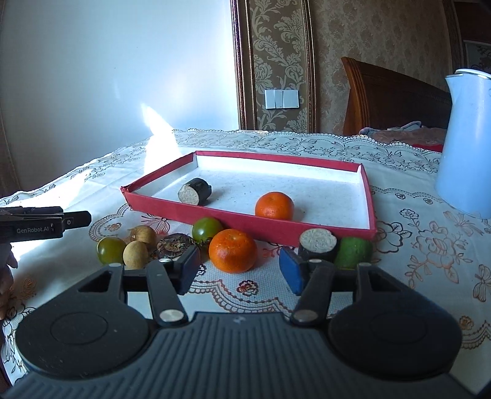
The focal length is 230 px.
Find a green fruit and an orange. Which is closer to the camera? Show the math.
Green fruit: pixel (353, 251), depth ≈ 16.6 cm
Orange: pixel (274, 205), depth ≈ 23.9 cm
Comparison: 16.6 < 23.9
Answer: green fruit
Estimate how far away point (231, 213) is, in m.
0.23
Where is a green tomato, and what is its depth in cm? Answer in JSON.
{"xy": [110, 249], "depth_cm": 20.2}
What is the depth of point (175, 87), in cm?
89.7
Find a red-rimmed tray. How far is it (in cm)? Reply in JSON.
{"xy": [215, 215], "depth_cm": 24.2}
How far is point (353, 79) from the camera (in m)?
1.02
